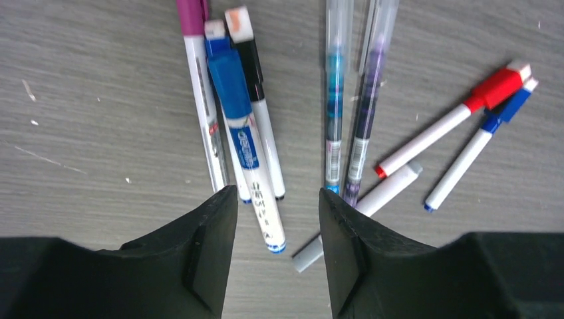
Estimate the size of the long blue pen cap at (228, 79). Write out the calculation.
Actual size ≈ 3.1 cm
Opposite edges: (221, 53), (240, 117)
Size in pixels = √((240 − 221)² + (117 − 53)²) = 67 px
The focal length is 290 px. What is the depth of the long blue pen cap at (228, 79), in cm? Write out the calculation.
Distance = focal length × actual size ÷ size in pixels = 290 × 3.1 ÷ 67 = 13.4 cm
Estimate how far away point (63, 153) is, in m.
0.17
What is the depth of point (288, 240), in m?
0.22
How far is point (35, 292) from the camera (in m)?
0.03
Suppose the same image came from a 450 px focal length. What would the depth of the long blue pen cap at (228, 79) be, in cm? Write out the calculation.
Distance = focal length × actual size ÷ size in pixels = 450 × 3.1 ÷ 67 = 20.8 cm
